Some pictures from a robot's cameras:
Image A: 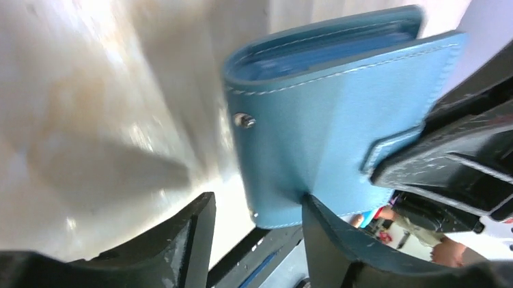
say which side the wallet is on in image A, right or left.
Right.
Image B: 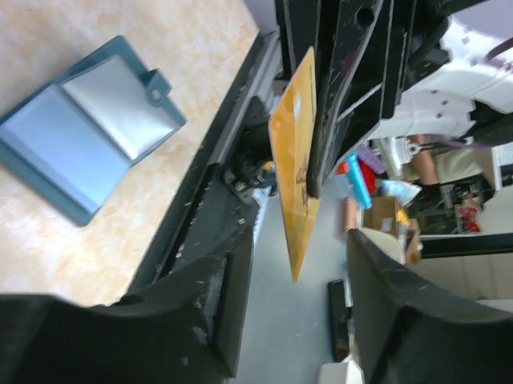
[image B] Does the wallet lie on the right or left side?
Left.
